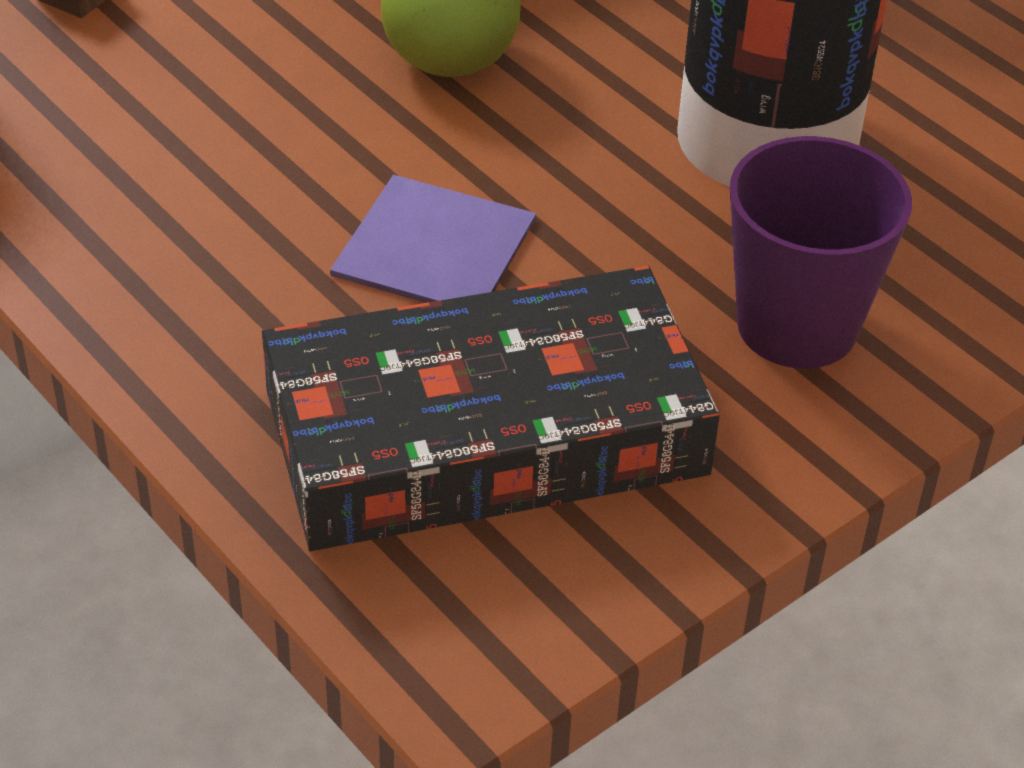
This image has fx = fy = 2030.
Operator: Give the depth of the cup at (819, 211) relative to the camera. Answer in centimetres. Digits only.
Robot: 88.5
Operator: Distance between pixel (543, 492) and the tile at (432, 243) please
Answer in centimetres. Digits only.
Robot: 16.2
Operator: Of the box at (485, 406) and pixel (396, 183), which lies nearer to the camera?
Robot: box at (485, 406)
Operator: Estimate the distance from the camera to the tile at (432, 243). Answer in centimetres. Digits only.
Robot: 92.1
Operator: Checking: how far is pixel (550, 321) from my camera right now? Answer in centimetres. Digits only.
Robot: 83.9
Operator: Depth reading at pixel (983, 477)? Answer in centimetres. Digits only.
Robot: 207.7
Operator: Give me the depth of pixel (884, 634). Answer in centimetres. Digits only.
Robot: 193.2
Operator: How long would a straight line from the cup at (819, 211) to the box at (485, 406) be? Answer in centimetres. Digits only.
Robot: 18.6
